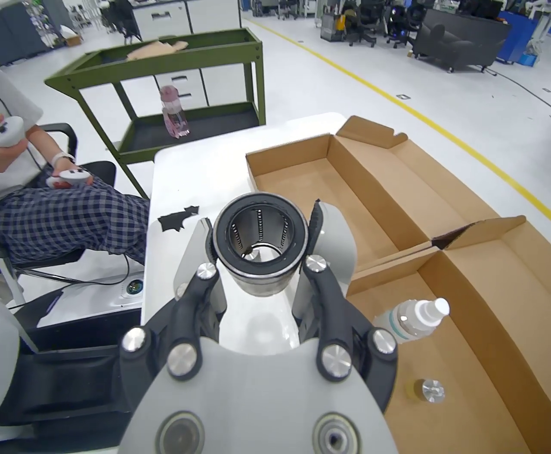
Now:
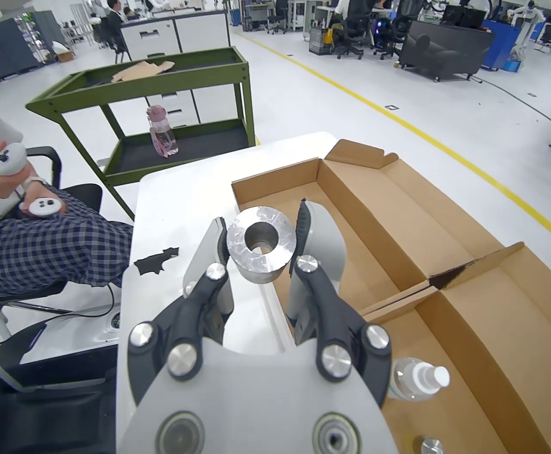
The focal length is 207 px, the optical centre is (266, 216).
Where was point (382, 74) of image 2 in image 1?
[395, 63]
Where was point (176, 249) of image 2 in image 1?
[197, 208]
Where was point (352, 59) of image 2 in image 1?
[365, 46]
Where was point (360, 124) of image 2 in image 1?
[370, 112]
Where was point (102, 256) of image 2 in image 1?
[121, 223]
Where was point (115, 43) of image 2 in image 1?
[123, 27]
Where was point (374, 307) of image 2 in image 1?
[377, 262]
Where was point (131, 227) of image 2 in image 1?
[146, 200]
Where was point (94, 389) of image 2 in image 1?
[107, 352]
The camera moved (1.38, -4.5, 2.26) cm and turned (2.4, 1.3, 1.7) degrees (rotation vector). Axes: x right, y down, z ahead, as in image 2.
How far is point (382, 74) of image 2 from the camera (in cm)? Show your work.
In image 1: (395, 63)
Lens distortion: too large to triangulate
Depth: about 270.9 cm
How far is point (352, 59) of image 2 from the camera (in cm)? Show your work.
In image 1: (365, 46)
Lens distortion: too large to triangulate
Depth: about 328.5 cm
